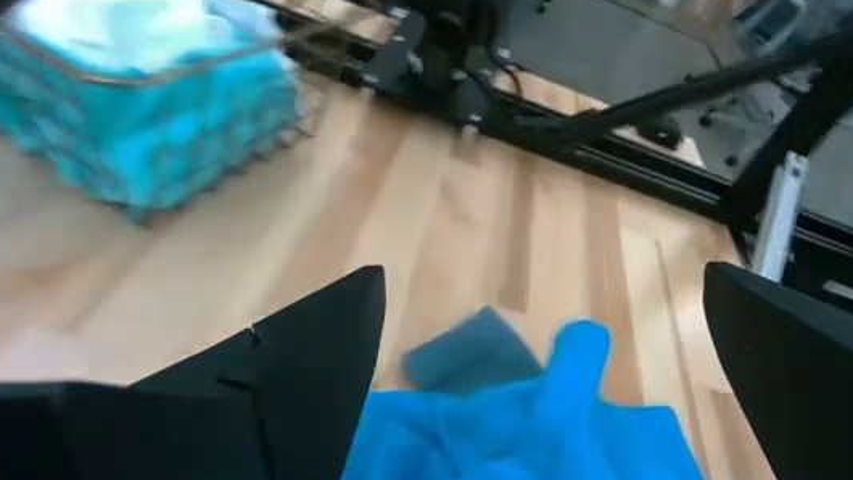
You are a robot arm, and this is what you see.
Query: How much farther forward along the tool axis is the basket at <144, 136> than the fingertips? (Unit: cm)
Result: Measured along the approach axis, the fingertips are short of the basket at <144, 136> by 19.2 centimetres.
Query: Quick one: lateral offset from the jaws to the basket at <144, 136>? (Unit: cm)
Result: The horizontal offset in the image from the tool tip to the basket at <144, 136> is 21.6 centimetres to the left.
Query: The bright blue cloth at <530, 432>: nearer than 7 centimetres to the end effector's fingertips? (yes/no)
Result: No.
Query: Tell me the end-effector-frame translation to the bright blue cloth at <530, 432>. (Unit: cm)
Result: Measured from the fingertips in gripper coordinates, the bright blue cloth at <530, 432> lies 0.2 centimetres to the right, 12.8 centimetres down and 9.2 centimetres forward.
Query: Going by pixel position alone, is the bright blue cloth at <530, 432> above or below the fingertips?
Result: The bright blue cloth at <530, 432> appears below the fingertips in the photo.
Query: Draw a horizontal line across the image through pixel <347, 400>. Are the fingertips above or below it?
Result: The fingertips appear above pixel <347, 400> in the image.
